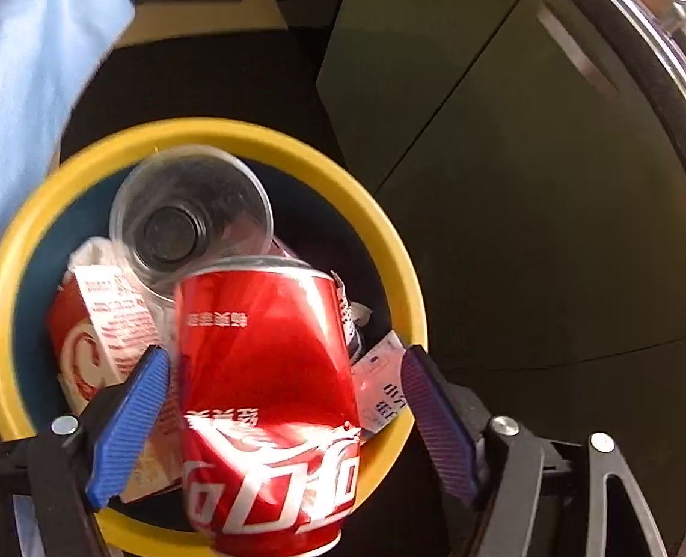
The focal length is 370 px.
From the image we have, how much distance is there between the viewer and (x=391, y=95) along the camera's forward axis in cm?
62.7

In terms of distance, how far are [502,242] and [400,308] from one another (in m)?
0.35

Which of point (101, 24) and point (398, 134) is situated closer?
point (101, 24)

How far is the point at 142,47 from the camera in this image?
89.2 centimetres

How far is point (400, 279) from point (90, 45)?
0.997 feet

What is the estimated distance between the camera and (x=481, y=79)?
420 millimetres

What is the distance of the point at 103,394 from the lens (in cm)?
7.9

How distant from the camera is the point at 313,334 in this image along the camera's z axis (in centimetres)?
12.2

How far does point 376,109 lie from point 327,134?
285mm

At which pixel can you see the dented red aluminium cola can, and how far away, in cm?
(267,405), 11.4 cm

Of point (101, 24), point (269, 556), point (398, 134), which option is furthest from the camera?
point (398, 134)

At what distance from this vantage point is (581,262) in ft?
1.17

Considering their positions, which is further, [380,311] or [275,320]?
[380,311]

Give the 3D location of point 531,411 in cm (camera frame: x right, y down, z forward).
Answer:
(27.9, 19.3, 46.3)

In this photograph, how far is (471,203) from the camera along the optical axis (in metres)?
0.52

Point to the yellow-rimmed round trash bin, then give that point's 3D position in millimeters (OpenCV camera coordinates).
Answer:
[6, 285], at (-165, 6, 127)

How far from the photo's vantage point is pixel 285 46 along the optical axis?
1025 mm

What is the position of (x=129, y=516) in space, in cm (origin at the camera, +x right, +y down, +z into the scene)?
(-9.6, 11.8, 12.9)

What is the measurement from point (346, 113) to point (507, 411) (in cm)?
71.9
